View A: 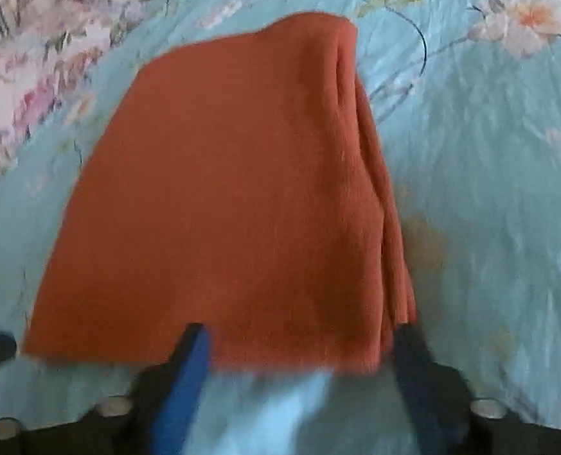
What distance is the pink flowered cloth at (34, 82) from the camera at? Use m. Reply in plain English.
The depth is 0.568 m.
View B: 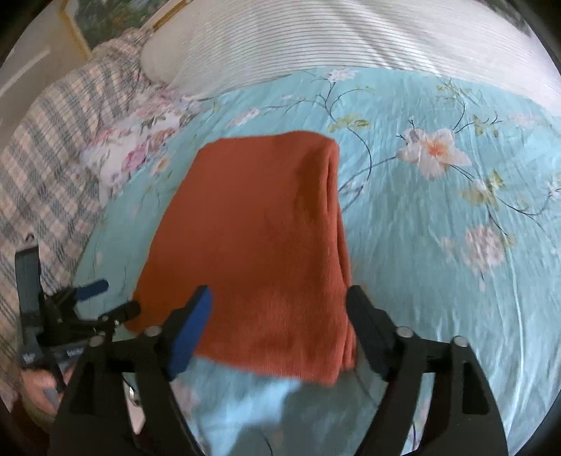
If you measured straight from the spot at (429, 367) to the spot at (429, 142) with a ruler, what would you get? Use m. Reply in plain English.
Looks like 0.288 m.
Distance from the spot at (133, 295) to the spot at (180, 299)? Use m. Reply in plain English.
~0.087 m
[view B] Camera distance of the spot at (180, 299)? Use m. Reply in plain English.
0.184 m.
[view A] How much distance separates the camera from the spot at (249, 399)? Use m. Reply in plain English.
0.168 m.
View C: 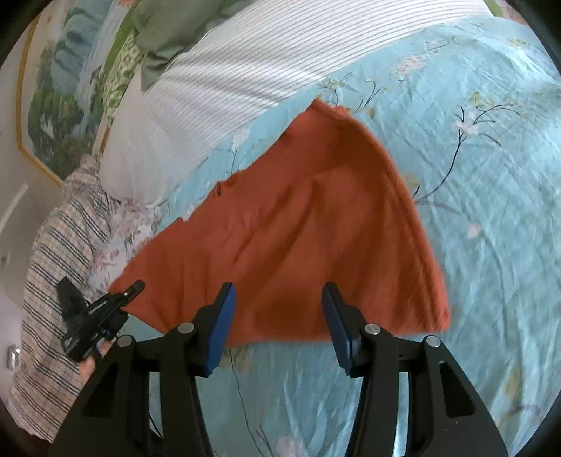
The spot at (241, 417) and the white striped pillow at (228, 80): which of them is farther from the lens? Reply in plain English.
The white striped pillow at (228, 80), it's more distant.
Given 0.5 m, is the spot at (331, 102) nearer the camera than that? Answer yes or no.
yes
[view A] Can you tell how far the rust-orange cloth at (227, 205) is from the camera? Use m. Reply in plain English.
Somewhere near 0.200 m.
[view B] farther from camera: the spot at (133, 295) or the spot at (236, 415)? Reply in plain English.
The more distant is the spot at (133, 295).
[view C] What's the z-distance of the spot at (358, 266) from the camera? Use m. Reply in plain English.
It's about 0.138 m away.
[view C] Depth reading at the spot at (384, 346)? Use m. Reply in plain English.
The spot at (384, 346) sits about 0.063 m away.
